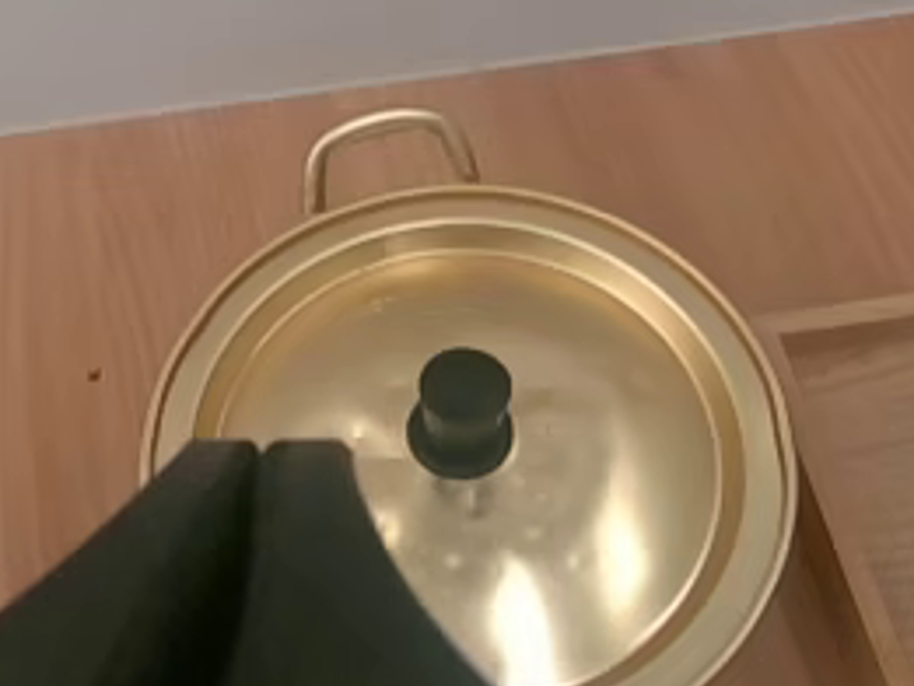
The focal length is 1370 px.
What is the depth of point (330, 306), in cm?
39.4
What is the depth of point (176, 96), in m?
0.534
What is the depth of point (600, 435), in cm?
35.9
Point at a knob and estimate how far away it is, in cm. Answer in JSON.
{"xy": [464, 414], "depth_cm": 33.3}
